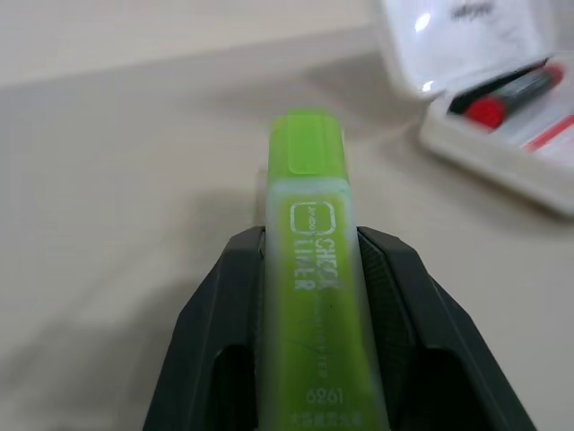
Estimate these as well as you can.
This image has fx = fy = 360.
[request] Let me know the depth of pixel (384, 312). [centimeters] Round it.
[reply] 7 cm.
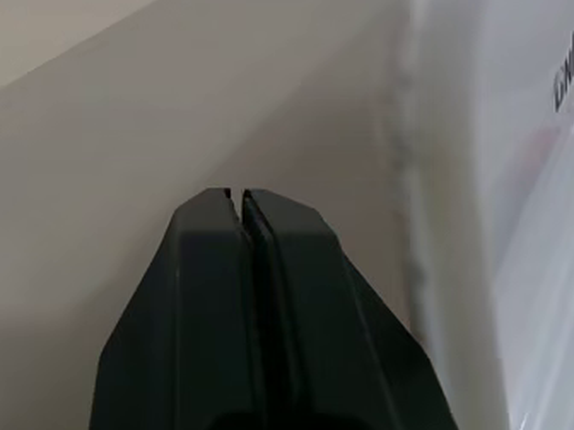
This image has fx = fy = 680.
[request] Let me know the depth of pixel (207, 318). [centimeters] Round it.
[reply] 7 cm.
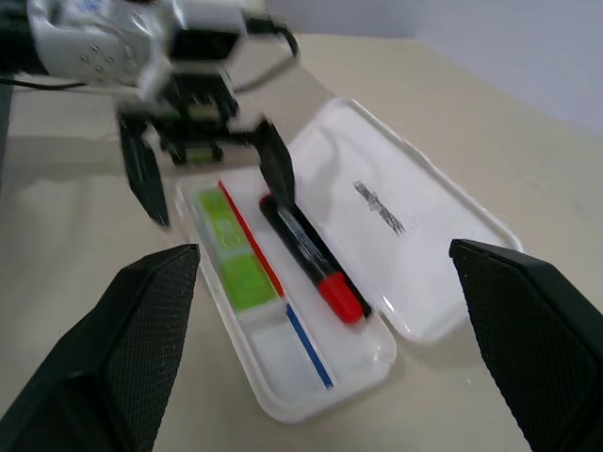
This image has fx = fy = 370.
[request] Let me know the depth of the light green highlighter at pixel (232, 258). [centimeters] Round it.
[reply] 25 cm.
